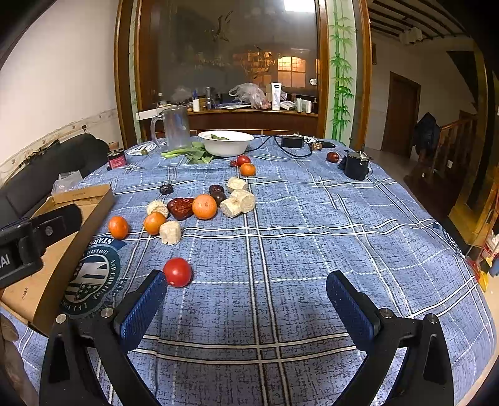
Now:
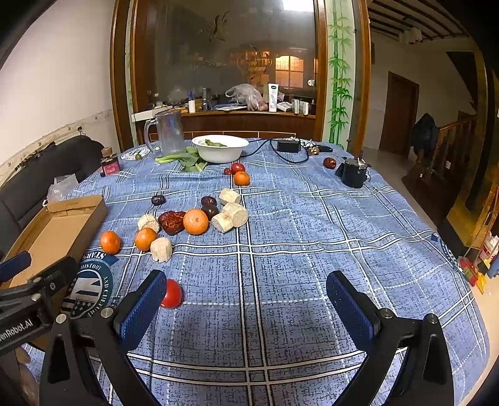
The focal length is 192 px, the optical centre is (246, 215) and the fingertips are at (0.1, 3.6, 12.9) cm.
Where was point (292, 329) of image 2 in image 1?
[302, 305]
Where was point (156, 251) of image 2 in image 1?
[165, 233]
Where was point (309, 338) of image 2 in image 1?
[319, 314]
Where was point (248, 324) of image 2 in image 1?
[258, 302]
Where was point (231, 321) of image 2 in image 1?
[241, 298]
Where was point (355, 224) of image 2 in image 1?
[358, 211]
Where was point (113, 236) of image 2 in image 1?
[122, 221]
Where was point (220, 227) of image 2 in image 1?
[229, 212]
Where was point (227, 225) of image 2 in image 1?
[235, 210]
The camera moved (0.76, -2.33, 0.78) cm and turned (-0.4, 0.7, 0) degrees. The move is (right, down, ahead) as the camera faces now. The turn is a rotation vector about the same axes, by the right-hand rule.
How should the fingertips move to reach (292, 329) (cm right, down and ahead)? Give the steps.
Match in image 1: (302, 305)
Lens distortion: too large to triangulate
Depth ≈ 15.4 cm
Right of the camera ≈ 4.4 cm
Down from the camera ≈ 10.7 cm
From the fingertips = (right, down, depth) - fingertips = (4.4, 10.7, 15.4) - (0.1, 3.6, 12.9) = (4.3, 7.1, 2.5) cm
Would closing now pinch that exact spot? no
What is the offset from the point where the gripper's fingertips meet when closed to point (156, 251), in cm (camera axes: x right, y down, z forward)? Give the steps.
Match in image 1: (165, 233)
Lens distortion: too large to triangulate
Depth ≈ 21.4 cm
Right of the camera ≈ -11.0 cm
Down from the camera ≈ 4.3 cm
From the fingertips = (right, down, depth) - fingertips = (-11.0, 4.3, 21.4) - (0.1, 3.6, 12.9) = (-11.1, 0.7, 8.5) cm
Would closing now pinch that exact spot? no
